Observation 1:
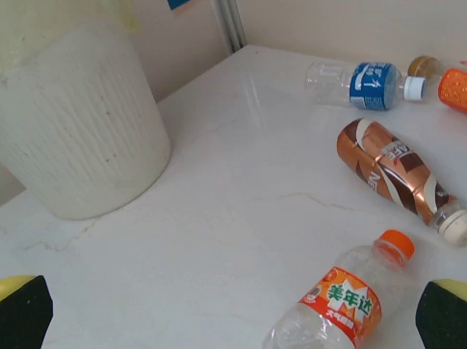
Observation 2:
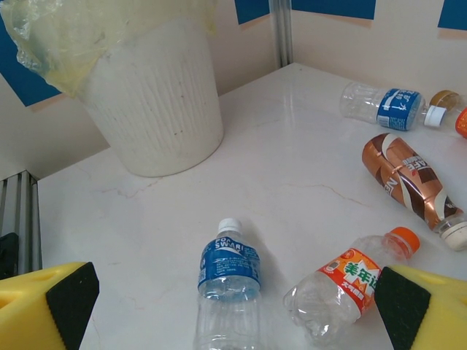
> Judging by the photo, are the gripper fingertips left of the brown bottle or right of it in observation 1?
Left.
